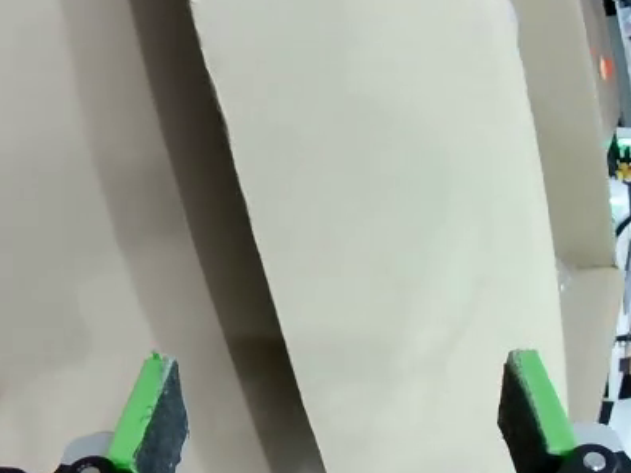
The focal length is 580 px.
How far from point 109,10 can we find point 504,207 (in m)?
0.165

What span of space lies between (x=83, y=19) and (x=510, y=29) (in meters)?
0.161

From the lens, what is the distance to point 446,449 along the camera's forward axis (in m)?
0.227

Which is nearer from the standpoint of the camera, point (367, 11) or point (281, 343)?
point (367, 11)

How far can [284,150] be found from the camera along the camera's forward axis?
0.181 meters

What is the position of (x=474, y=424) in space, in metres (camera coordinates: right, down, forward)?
(0.067, 0.080, 0.231)

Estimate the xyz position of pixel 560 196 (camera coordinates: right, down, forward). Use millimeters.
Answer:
(215, -34, 476)

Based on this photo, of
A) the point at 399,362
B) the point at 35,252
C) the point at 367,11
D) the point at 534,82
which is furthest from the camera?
the point at 534,82

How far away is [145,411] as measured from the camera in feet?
0.373

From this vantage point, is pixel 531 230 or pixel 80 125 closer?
pixel 80 125

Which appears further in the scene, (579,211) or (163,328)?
(579,211)

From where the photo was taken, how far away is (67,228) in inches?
6.53

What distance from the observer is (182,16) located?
0.203 m

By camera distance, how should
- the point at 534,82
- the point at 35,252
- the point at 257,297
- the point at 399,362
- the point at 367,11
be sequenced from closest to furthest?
the point at 35,252 → the point at 367,11 → the point at 399,362 → the point at 257,297 → the point at 534,82

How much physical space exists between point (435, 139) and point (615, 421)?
788 mm

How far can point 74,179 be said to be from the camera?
16.8 centimetres

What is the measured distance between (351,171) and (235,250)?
0.060 metres

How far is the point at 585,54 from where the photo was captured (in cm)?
42.7

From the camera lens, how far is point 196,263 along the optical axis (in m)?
0.207

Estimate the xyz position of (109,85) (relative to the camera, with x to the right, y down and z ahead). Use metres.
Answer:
(-0.068, -0.050, 0.179)

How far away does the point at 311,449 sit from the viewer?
0.254m

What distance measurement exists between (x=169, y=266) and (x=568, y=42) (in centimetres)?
38.8

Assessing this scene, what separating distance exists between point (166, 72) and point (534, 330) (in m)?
0.184
